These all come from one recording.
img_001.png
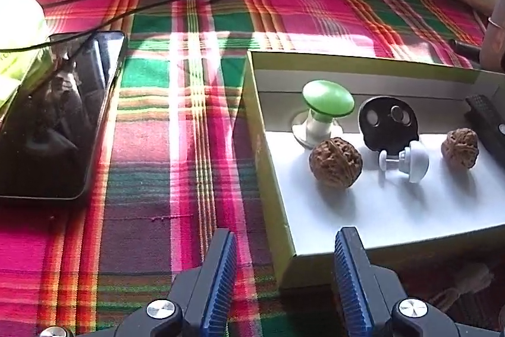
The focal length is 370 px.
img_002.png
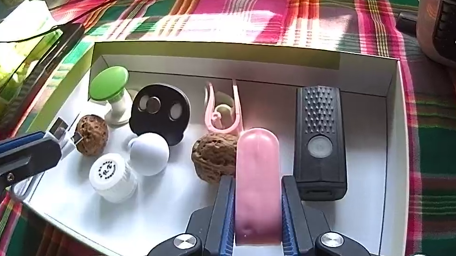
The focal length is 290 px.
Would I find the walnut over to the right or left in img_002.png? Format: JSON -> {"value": "left"}
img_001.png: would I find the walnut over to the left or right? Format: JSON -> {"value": "right"}
